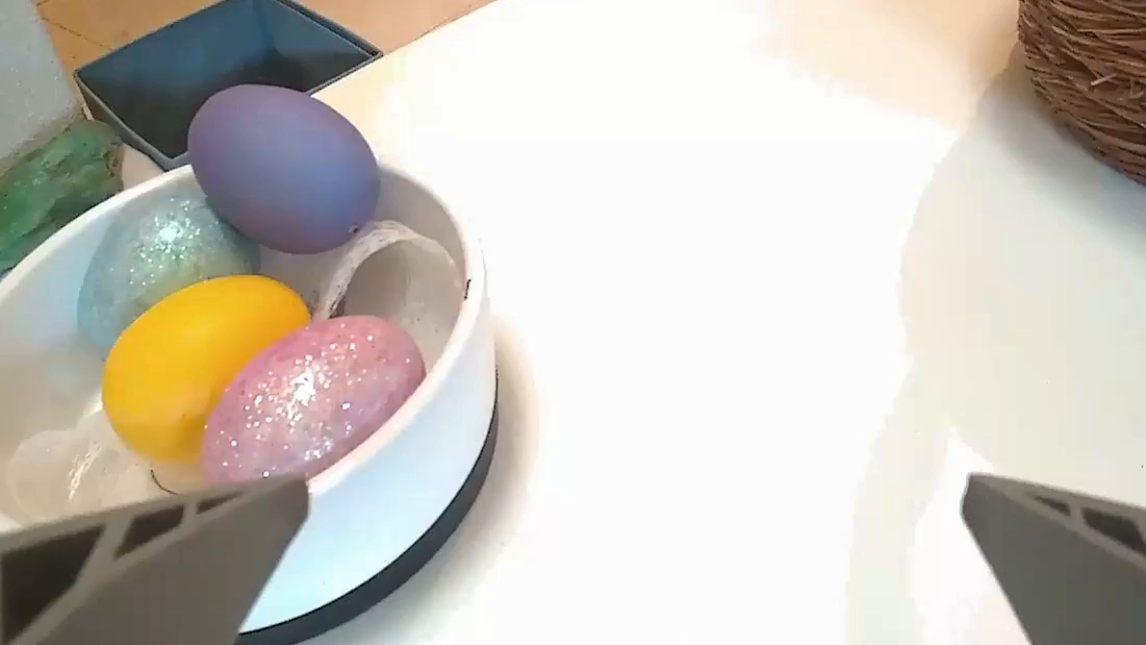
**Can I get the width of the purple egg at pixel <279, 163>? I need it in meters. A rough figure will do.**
0.05m

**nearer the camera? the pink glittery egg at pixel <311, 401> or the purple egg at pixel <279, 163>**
the pink glittery egg

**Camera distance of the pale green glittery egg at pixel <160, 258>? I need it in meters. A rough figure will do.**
0.26m

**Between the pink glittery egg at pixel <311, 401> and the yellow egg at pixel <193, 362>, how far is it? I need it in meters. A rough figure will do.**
0.04m

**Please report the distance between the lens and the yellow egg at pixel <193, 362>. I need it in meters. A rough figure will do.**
0.23m

